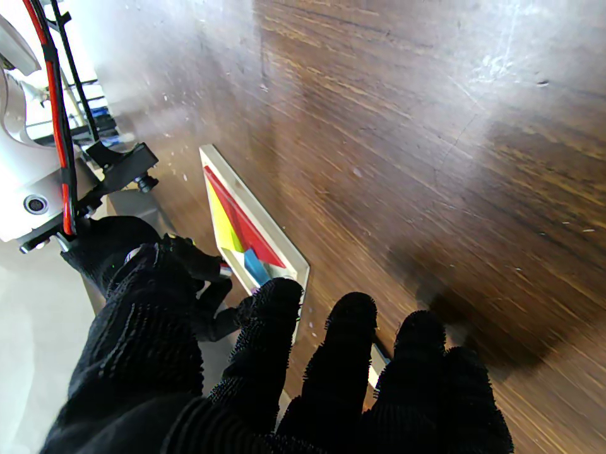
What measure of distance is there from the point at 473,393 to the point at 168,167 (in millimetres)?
558

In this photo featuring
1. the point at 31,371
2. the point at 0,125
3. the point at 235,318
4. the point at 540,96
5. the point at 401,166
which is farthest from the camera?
the point at 31,371

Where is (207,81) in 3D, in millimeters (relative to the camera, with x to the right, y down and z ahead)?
(-76, -117, 283)

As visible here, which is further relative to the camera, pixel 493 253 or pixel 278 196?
pixel 278 196

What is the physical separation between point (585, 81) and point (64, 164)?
0.846 ft

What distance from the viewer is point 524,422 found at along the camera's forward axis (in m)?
0.141

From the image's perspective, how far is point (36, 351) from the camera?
0.593 metres

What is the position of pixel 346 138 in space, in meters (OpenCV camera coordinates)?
(0.021, -0.042, 0.168)

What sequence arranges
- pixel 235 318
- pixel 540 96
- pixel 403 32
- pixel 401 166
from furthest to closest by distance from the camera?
pixel 235 318
pixel 401 166
pixel 403 32
pixel 540 96

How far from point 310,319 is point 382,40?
0.229m

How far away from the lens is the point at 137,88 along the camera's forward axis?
1.666 ft

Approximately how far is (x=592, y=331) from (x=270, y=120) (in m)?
0.191

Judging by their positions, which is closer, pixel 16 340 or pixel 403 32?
pixel 403 32

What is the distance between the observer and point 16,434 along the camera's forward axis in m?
0.503

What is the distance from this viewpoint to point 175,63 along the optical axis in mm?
331

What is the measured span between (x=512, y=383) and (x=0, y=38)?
32.6 centimetres

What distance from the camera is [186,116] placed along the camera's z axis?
36.7 cm

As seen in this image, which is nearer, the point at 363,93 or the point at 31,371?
the point at 363,93

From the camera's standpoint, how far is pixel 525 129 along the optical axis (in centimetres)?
9.9

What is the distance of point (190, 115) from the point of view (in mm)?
353

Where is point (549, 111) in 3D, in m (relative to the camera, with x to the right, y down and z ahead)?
(0.066, -0.031, 0.093)

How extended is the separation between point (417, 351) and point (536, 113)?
0.264ft

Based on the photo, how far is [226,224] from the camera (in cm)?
36.1
